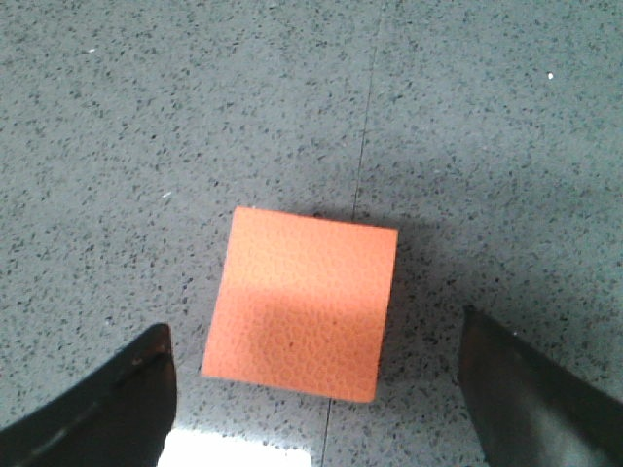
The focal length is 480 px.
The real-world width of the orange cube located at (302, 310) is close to 2.3 inches.
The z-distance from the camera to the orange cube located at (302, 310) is 6.6 inches.
